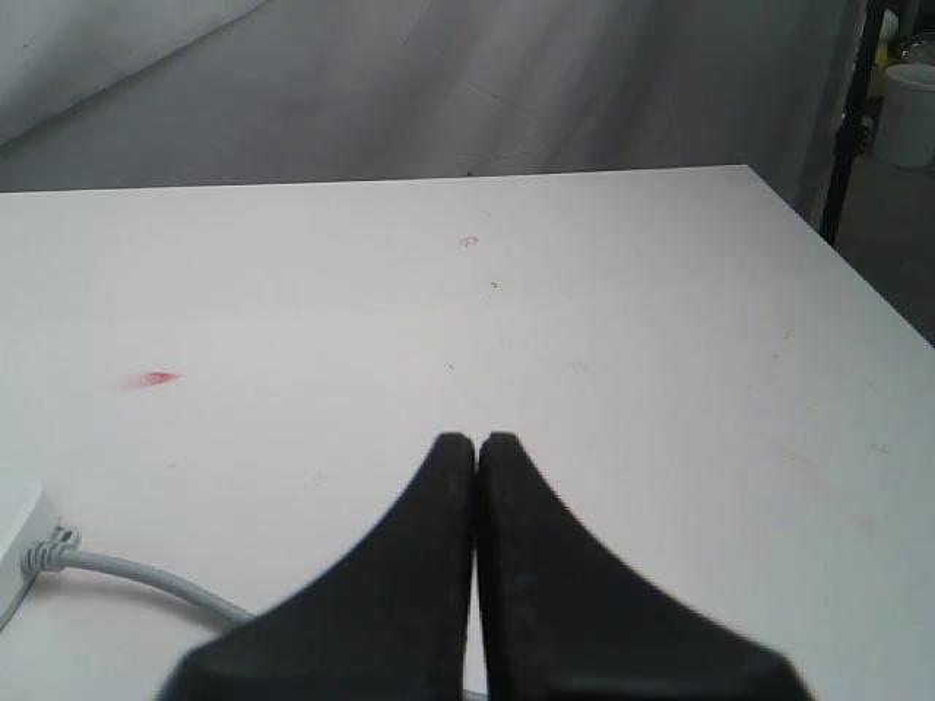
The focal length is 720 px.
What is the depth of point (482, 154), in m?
0.97
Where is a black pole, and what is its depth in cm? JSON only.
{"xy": [849, 135], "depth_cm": 91.6}
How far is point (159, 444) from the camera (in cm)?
38.0
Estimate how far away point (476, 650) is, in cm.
27.9
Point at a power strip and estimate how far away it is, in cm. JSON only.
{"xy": [27, 514], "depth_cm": 30.2}
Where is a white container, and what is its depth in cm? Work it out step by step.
Position in the image: (903, 145)
Endpoints: (904, 64), (904, 167)
Span in the image = 167 - 64 = 103 px
Real span ≈ 37.3 cm
Depth = focal length · real span / span in the image = 720 · 37.3 / 103 = 260.7 cm
